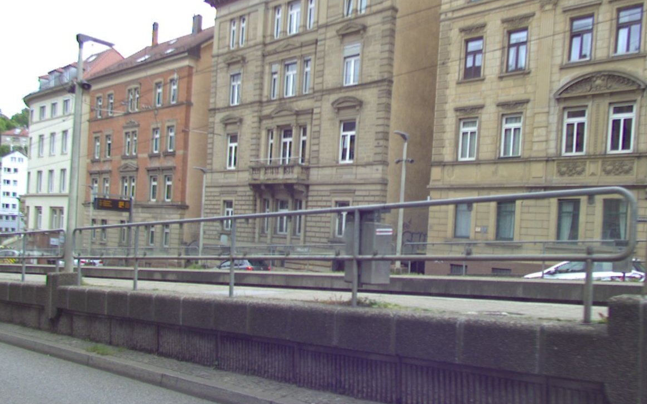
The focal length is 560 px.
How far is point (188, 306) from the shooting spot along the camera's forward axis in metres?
6.28

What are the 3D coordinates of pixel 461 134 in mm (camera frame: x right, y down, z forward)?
(6230, -2912, 25306)

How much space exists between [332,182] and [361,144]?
2.52 meters

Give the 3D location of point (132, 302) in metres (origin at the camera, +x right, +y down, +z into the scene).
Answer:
(-2.47, 1.26, 7.12)

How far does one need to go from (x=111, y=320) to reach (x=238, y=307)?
117 inches

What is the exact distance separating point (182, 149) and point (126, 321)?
3322 centimetres

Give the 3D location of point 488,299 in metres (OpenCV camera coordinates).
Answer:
(1.80, 1.04, 6.02)

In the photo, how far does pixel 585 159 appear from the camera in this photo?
21.4 metres

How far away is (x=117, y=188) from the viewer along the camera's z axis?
44.9 m

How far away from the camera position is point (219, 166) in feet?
120

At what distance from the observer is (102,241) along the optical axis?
46.5 metres

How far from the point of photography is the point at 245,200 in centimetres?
3439

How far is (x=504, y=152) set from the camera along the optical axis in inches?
950

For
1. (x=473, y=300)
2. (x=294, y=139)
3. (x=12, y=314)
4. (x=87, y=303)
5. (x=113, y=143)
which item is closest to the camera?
(x=473, y=300)

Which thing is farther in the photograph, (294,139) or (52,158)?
(52,158)

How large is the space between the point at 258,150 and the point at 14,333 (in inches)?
1015

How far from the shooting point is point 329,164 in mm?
30143

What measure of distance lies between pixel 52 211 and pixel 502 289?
167ft

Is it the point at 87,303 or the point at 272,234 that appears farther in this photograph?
the point at 272,234

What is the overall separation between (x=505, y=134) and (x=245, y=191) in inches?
648

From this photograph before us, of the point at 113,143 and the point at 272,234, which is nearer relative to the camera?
the point at 272,234

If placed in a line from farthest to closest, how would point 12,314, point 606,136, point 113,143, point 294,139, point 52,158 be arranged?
point 52,158 → point 113,143 → point 294,139 → point 606,136 → point 12,314

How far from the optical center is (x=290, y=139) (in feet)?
121
